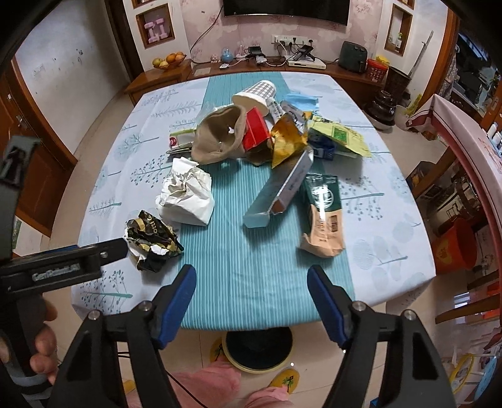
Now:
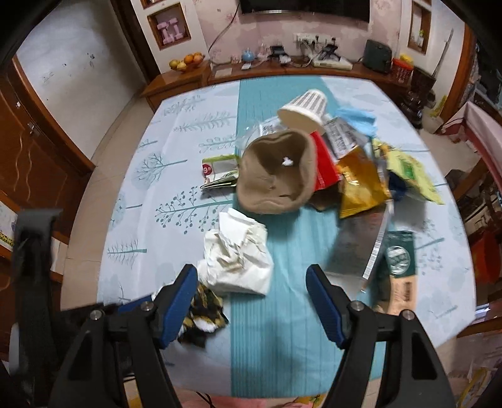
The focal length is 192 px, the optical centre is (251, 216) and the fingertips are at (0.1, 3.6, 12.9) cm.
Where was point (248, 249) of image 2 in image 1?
[191, 181]
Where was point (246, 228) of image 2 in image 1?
[191, 167]
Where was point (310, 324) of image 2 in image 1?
[243, 251]
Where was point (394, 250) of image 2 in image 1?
[318, 190]
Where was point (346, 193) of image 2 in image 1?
[275, 149]
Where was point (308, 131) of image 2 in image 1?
[247, 106]
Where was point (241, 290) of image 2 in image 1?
[185, 216]
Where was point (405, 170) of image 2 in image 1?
[336, 134]
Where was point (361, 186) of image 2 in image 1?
[287, 143]
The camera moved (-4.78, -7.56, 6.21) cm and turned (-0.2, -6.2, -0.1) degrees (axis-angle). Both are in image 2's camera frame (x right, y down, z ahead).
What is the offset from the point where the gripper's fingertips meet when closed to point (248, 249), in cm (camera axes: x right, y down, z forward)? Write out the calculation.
Same point in image 1: (191, 181)
Lens distortion: small
Without the rotation = (191, 181) rotated by (0.2, 6.2, 0.1) degrees = (213, 181)
Parallax in y = 181 - 249 = -68 px
Pixels from centre = 181 - 216 = -35 px
Depth = (focal length * move down - pixels from centre * move ahead) / parallax = (192 * (-7.56) - (-35) * 6.21) / (-68) = (-1451.52 - (-217.35)) / (-68) = -1234.17 / (-68) = 18.1 cm
Right of the camera = (x - centre x) * depth / focal length = (248 - 251) * 18.1 / 192 = -0.3 cm
Down from the camera = (y - centre y) * depth / focal length = (249 - 216) * 18.1 / 192 = 3.1 cm
From the fingertips = (right, down, depth) - fingertips = (-0.3, 3.1, 18.1) - (0.1, 3.6, 12.9) = (-0.4, -0.5, 5.2) cm
Between the fingers? no
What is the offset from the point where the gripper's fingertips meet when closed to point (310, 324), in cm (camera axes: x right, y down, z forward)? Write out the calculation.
Same point in image 1: (243, 251)
Lens distortion: too large to triangulate
Depth ≈ 18.2 cm
Right of the camera ≈ 6.5 cm
Down from the camera ≈ 11.9 cm
From the fingertips = (right, down, depth) - fingertips = (6.5, 11.9, 18.2) - (0.1, 3.6, 12.9) = (6.4, 8.3, 5.3) cm
Between the fingers? no
